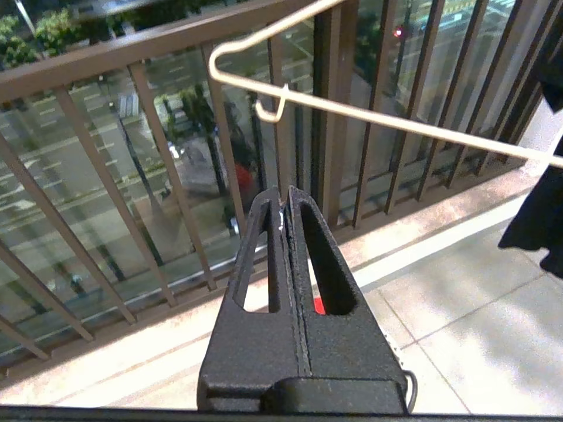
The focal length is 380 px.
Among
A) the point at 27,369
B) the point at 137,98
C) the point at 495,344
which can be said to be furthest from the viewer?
the point at 495,344

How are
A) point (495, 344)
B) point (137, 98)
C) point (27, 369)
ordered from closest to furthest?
point (137, 98) → point (27, 369) → point (495, 344)

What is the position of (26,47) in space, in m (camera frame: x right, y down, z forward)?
(-0.406, -0.262, 0.570)

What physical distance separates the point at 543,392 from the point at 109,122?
1508mm

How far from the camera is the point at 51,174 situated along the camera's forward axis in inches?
27.48

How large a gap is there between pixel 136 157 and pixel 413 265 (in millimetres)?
1197

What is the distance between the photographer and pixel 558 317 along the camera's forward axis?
1442 mm

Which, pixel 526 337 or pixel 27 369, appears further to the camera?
pixel 526 337

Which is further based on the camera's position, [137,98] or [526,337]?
[526,337]

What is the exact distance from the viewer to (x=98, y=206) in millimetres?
798

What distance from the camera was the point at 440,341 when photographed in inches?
55.37

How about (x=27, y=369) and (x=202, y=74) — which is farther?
(x=27, y=369)

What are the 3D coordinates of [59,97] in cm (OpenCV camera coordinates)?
(-36.9, -18.9, 60.2)

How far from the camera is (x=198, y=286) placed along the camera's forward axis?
1.171 meters

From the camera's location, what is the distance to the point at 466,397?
4.217 ft

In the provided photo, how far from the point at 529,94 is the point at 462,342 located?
2.813 ft

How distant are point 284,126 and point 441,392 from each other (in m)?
1.041

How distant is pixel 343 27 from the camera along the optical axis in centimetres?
75.8

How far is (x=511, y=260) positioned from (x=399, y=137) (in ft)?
2.858

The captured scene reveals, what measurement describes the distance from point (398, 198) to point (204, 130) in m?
0.773

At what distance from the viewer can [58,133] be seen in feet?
2.138

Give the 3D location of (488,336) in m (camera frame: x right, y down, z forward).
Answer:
(0.734, 0.447, 1.409)

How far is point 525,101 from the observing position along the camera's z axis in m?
1.285
